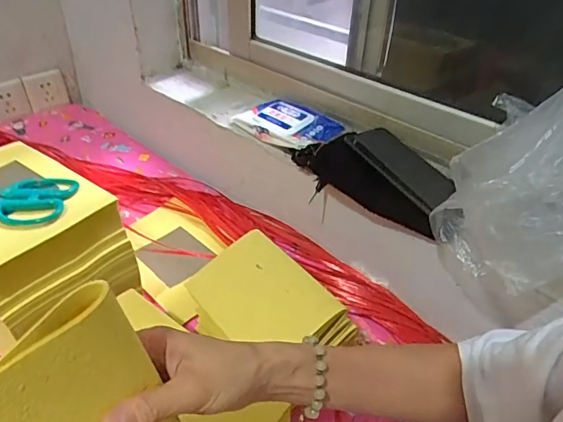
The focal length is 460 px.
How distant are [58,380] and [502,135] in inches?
14.70

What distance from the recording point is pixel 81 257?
498mm

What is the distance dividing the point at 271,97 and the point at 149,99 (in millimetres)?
296

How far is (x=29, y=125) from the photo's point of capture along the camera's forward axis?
3.222ft

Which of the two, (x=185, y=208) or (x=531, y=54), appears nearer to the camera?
(x=185, y=208)

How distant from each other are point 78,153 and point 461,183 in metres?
0.760

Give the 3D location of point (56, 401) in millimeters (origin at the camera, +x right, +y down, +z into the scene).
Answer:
(-118, 100, 237)

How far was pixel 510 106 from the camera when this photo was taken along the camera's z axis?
484 mm

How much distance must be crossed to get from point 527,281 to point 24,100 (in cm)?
105.0

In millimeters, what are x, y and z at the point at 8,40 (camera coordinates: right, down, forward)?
(-624, -389, 1031)

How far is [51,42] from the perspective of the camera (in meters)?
1.051

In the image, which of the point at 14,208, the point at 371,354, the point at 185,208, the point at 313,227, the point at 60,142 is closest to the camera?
the point at 371,354

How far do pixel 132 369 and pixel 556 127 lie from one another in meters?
0.379

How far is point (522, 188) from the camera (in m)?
0.391

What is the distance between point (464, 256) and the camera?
46.2cm

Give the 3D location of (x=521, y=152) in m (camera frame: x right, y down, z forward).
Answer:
(0.208, -0.051, 0.399)

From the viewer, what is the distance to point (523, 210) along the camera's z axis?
1.302 feet

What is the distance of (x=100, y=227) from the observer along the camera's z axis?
1.651 feet

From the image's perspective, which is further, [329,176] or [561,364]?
[329,176]

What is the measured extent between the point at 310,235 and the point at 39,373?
0.482 metres

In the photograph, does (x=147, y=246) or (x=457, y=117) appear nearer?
(x=457, y=117)

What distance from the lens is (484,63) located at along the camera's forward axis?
0.946 meters

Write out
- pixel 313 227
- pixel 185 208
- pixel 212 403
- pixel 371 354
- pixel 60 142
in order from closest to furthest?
pixel 212 403 < pixel 371 354 < pixel 313 227 < pixel 185 208 < pixel 60 142
